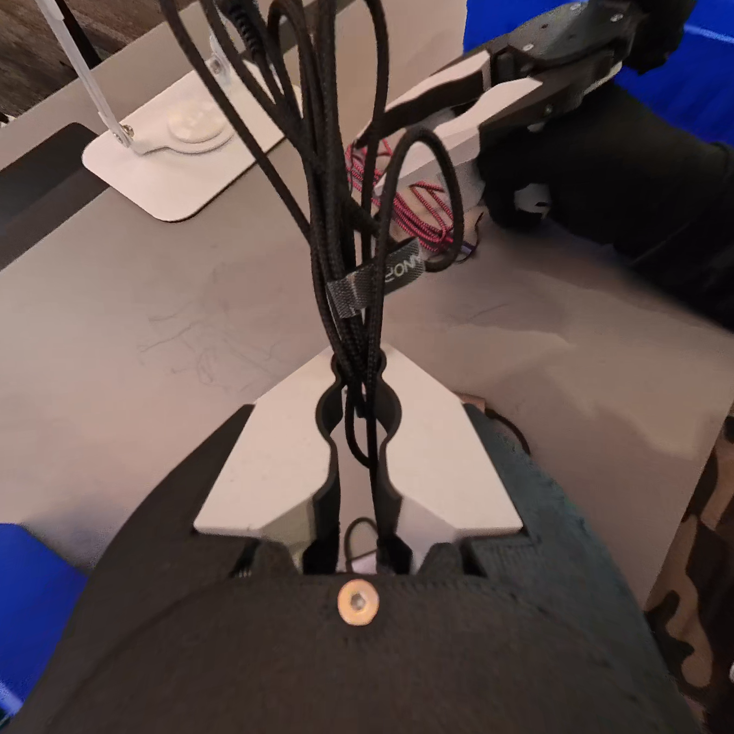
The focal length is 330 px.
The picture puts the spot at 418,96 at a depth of 23.1 cm.
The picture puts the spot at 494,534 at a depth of 6.2 cm.
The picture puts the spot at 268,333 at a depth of 27.8 cm.
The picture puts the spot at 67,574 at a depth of 20.1 cm.
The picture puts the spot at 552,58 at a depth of 18.5 cm.
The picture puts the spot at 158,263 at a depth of 30.6 cm.
